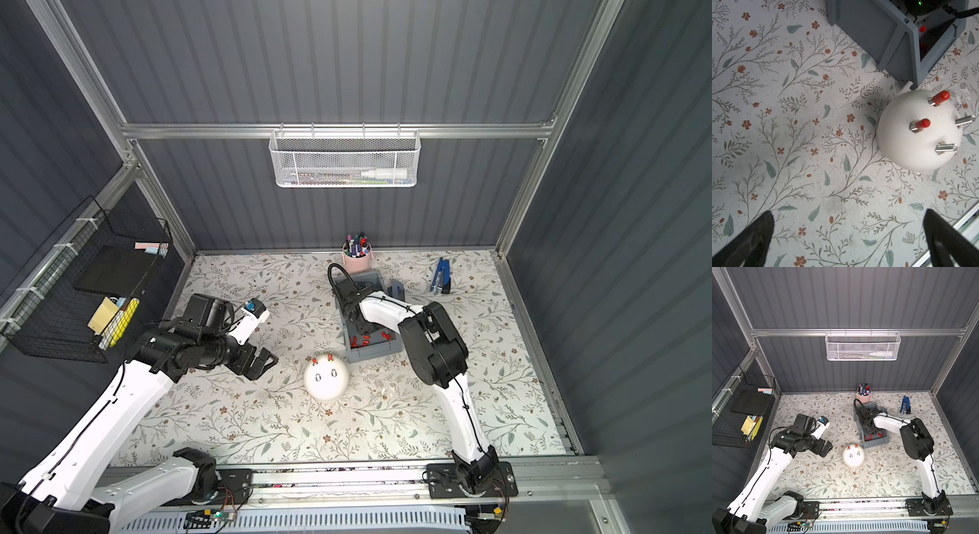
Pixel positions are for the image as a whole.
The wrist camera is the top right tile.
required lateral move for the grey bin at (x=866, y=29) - right
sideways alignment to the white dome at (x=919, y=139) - right: 3.6 in
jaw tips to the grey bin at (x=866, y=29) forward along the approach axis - 9.9 in
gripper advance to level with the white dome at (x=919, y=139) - 4.1 in
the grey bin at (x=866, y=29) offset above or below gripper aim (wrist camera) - up: 4.8 in
